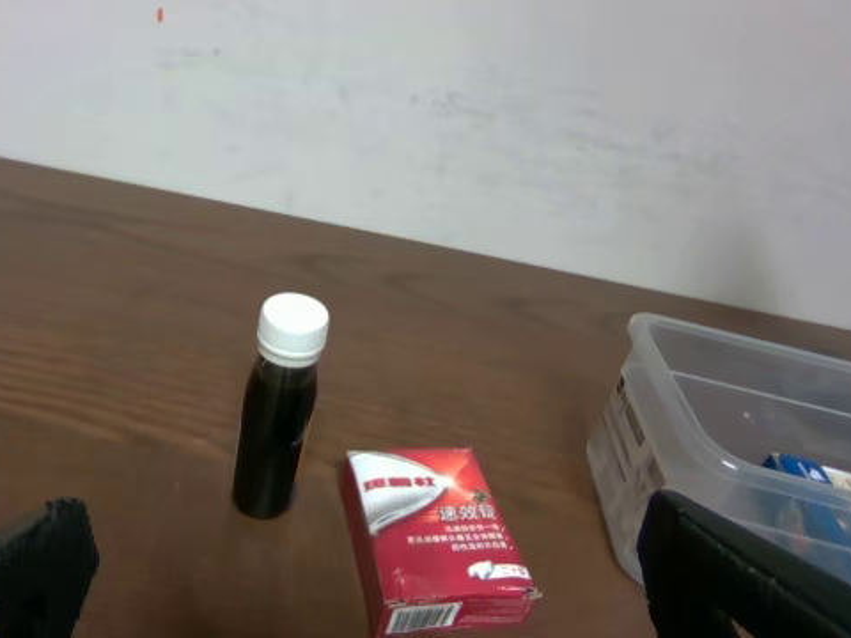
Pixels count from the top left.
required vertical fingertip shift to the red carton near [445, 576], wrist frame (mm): down 133
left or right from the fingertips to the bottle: left
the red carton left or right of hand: right
